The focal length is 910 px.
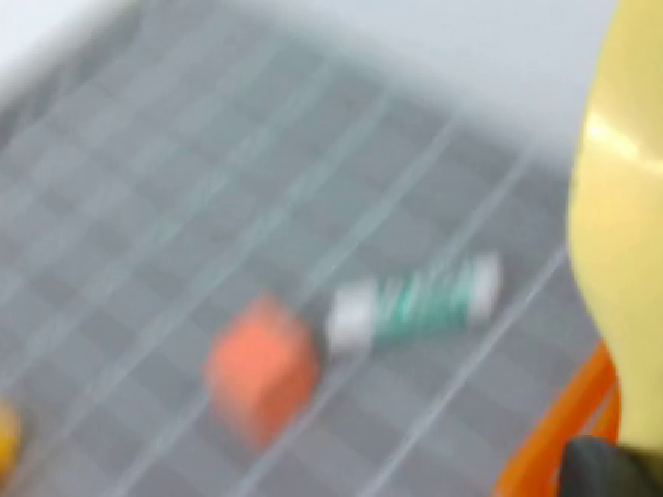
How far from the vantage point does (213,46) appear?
61.9 centimetres

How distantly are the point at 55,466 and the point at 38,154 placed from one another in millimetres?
222

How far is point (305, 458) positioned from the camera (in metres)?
0.427

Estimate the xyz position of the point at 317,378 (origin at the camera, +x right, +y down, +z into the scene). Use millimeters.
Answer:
(-7, 65, 454)

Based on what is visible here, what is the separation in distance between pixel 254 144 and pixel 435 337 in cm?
17.8

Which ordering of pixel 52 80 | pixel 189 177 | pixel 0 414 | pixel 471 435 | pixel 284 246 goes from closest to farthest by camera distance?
1. pixel 471 435
2. pixel 0 414
3. pixel 284 246
4. pixel 189 177
5. pixel 52 80

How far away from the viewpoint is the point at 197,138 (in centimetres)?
56.9

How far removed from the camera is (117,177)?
0.558m

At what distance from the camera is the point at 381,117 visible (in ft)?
1.820

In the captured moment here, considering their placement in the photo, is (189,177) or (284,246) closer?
(284,246)

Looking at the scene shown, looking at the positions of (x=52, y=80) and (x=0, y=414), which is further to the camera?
(x=52, y=80)

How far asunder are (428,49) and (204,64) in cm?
15.3

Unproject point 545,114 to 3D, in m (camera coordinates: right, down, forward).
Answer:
(0.120, -0.076, 0.522)

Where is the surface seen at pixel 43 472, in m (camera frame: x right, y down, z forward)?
(-0.140, 0.109, 0.443)

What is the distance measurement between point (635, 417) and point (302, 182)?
428mm

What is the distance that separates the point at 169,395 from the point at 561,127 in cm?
26.1

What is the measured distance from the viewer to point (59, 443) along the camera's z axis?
1.481 ft

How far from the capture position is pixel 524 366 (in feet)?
1.445

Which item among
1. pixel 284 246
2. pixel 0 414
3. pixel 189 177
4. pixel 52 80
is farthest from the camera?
pixel 52 80

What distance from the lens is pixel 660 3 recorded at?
11.1 centimetres

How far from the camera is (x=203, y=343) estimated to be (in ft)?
1.558

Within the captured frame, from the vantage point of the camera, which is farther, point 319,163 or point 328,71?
point 328,71

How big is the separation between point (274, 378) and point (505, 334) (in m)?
0.116
